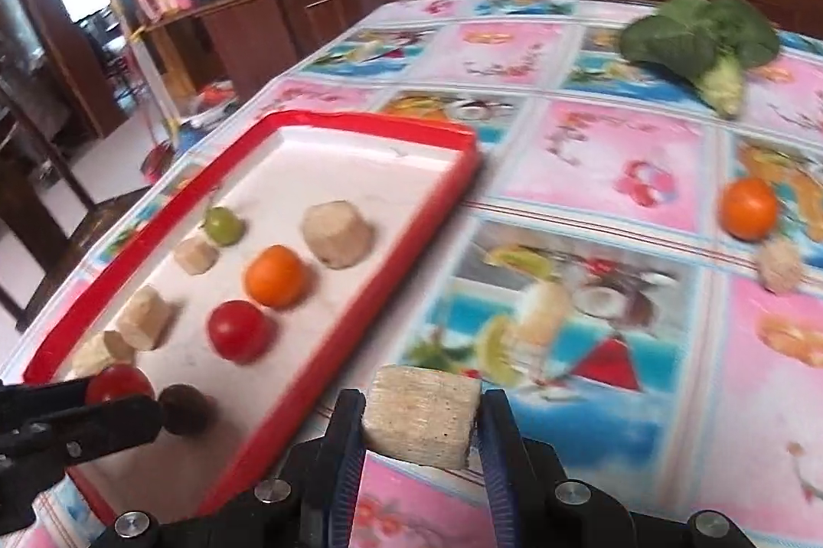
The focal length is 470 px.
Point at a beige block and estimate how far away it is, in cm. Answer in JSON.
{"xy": [421, 417], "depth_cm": 11.1}
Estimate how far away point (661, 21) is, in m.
0.30
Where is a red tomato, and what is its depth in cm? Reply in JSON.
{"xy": [241, 331], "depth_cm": 22.0}
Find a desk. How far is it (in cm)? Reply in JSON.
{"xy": [804, 383], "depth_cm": 15.5}
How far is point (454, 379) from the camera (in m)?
0.12
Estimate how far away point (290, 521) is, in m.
0.07
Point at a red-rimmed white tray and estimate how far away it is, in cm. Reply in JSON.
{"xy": [344, 126], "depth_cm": 33.8}
